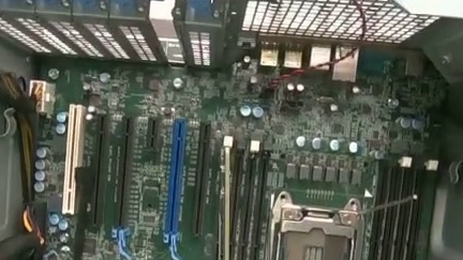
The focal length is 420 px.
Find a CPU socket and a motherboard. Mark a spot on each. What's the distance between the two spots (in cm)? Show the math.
CPU socket: at (315, 241), depth: about 33.9 cm
Motherboard: at (249, 184), depth: about 33.8 cm
Offset across the image: about 7.0 cm
Depth offset = 33.9 - 33.8 = 0.1 cm
Straight-line distance = sqrt(offset across the image^2 + depth offset^2) = sqrt(7.0^2 + 0.1^2) = 7.0 cm
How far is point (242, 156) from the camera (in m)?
0.33
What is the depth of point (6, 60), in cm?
29.8
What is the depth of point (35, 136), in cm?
33.7
